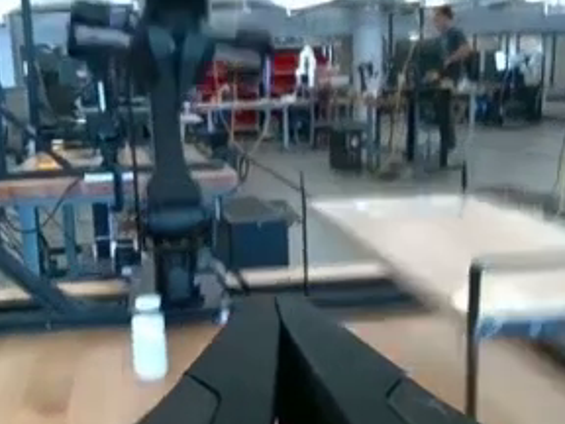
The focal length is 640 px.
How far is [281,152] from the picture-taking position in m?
4.238

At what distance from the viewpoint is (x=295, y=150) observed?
4409 millimetres

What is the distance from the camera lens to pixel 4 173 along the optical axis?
2.297 meters

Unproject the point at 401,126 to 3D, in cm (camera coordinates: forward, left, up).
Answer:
(456.6, -82.2, 60.4)

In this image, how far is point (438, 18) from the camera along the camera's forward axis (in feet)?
14.961

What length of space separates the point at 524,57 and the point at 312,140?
5.264ft

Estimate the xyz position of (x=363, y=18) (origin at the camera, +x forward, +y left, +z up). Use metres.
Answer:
(4.485, -0.554, 1.352)

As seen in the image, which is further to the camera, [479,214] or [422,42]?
[422,42]

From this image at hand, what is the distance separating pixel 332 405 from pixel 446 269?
425 mm

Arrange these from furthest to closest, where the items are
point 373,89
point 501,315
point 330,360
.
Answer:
point 373,89 > point 501,315 > point 330,360

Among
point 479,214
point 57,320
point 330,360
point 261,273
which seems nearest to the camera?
point 330,360

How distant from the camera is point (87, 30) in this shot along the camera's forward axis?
0.541 metres

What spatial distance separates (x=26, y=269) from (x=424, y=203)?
0.478m

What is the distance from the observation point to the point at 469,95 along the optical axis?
15.173 feet

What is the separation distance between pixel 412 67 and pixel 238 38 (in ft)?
13.674

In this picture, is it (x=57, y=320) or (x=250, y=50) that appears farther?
(x=57, y=320)

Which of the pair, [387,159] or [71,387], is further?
[387,159]

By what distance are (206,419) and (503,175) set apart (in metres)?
4.857

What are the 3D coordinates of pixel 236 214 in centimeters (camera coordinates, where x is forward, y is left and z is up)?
(304.0, 23.1, -1.3)

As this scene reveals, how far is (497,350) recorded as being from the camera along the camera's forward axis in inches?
27.20

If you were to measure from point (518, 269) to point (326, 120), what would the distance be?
13.516ft

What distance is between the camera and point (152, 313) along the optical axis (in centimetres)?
63.2

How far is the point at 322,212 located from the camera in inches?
27.58
